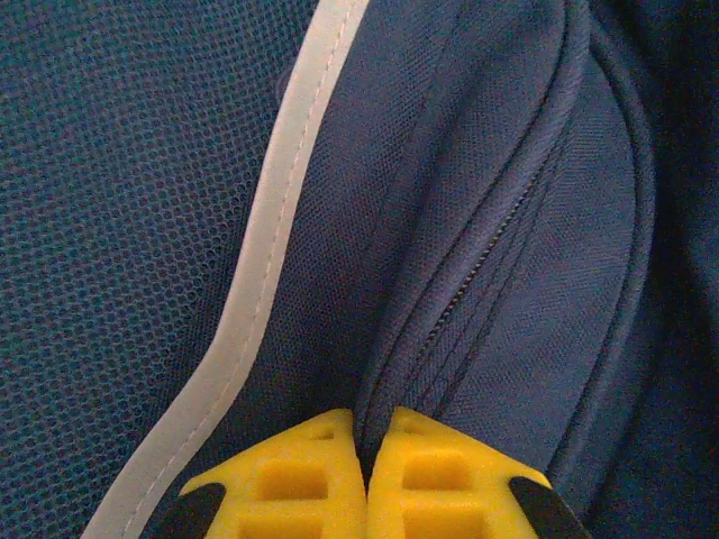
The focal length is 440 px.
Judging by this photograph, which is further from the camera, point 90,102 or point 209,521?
point 90,102

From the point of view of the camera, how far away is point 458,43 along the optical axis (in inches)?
3.85

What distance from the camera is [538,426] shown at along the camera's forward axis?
115 millimetres

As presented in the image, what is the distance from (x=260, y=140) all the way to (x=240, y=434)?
0.069 metres

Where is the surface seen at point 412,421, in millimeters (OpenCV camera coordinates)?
(10, 29, 83)

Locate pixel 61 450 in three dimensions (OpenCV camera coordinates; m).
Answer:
(-0.063, 0.038, 0.092)

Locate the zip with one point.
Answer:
(495, 241)

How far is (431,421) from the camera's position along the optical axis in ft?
0.271

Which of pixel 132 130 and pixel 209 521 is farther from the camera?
pixel 132 130

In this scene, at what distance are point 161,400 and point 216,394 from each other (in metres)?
0.015

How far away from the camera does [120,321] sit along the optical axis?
9.8cm

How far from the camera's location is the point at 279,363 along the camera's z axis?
0.102 m

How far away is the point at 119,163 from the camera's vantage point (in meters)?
0.102

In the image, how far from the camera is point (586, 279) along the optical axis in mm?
118

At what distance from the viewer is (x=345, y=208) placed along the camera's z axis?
10.1 centimetres

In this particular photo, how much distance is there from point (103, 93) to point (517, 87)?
3.68 inches
